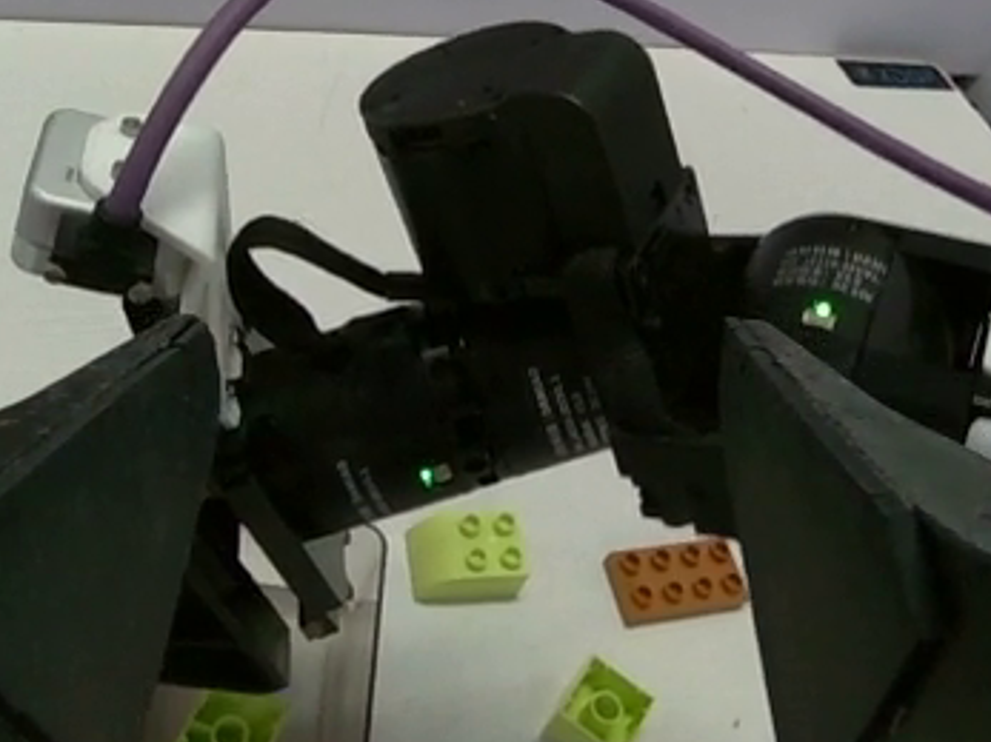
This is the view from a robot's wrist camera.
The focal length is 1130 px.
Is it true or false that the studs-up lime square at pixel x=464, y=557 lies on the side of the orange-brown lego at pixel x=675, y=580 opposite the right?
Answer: true
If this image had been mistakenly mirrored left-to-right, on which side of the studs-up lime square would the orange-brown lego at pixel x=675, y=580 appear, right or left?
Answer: left
